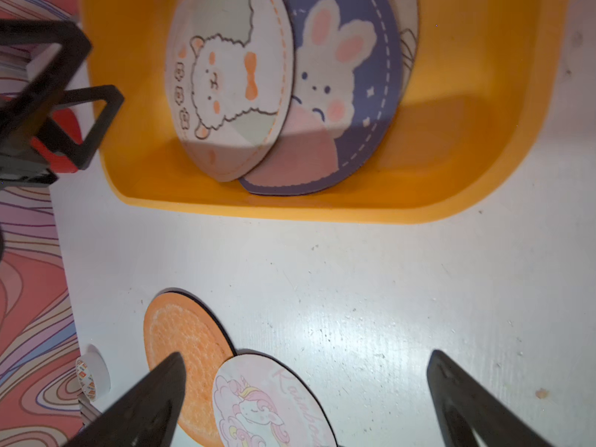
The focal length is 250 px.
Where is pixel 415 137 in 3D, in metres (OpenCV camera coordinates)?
(0.087, -0.059, 0.180)

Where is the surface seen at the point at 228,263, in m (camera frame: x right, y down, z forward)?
(-0.083, 0.045, 0.306)

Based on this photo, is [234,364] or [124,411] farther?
[234,364]

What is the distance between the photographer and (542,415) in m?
0.162

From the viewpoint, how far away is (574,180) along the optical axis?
141 mm

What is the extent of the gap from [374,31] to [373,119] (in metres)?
0.057

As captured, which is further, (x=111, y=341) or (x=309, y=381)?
(x=111, y=341)

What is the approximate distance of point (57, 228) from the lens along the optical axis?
22.14 inches

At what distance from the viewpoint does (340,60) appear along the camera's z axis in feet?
0.641

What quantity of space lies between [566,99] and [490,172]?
3.88 inches

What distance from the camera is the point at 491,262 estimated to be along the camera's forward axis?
0.550ft

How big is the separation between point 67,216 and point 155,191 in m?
0.420

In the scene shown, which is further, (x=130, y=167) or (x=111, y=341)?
(x=111, y=341)

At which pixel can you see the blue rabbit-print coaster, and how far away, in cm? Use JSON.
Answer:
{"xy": [341, 89], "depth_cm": 19.8}

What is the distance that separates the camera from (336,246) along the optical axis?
0.229m

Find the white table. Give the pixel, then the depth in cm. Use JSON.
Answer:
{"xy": [389, 289], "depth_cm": 20.7}

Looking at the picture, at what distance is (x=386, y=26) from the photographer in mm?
177

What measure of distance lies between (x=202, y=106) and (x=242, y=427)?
370 mm

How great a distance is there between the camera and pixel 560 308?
0.151 meters
